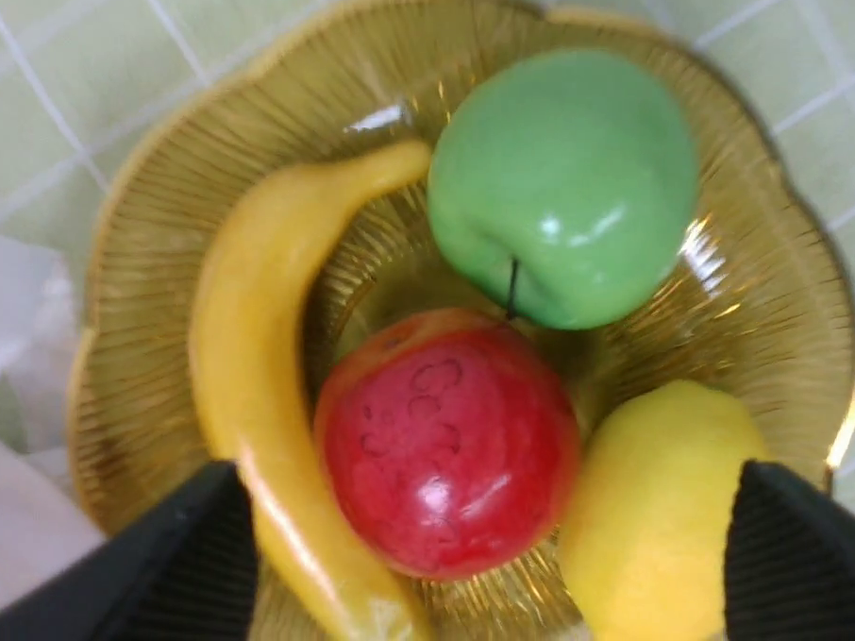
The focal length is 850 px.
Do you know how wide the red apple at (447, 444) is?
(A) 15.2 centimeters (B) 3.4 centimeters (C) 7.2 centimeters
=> (C) 7.2 centimeters
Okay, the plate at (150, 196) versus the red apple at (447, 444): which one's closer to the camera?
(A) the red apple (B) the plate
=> (A) the red apple
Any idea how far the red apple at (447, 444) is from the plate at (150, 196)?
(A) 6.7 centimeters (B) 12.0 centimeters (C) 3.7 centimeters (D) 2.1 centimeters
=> (B) 12.0 centimeters
